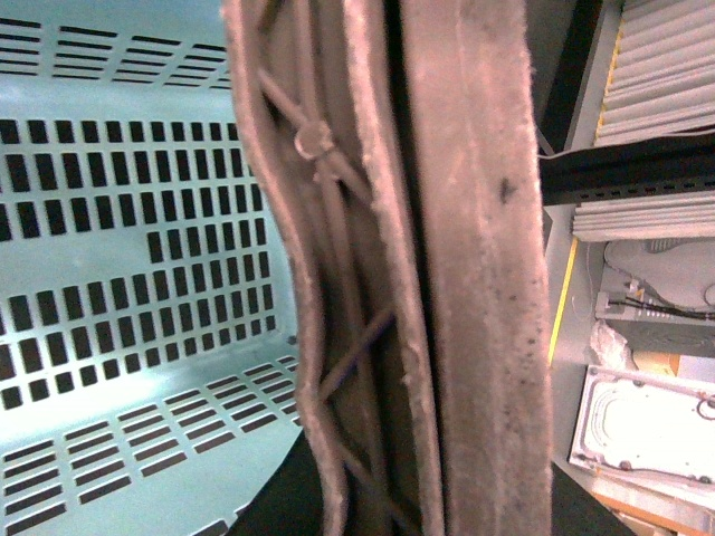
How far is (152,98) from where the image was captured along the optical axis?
0.287 m

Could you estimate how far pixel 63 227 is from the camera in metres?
0.267

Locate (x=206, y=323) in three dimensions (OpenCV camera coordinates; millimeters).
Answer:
(-112, 38, 331)

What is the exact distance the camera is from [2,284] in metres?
0.253

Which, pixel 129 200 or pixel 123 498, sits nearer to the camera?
pixel 123 498

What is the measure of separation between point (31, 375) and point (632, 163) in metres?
0.814

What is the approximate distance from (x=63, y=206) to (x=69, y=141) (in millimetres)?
39

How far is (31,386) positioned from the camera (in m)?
0.268

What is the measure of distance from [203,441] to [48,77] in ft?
0.750

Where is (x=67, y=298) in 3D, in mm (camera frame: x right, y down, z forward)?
(-179, 16, 274)

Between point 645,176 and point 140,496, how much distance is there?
78.3 centimetres

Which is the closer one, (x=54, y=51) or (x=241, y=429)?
(x=54, y=51)

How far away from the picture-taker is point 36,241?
0.260 meters

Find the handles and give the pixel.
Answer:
(469,269)

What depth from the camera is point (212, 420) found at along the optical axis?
0.290 metres

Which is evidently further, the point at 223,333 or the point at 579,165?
the point at 579,165

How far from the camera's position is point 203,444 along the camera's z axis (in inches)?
10.55

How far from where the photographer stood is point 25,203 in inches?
10.05
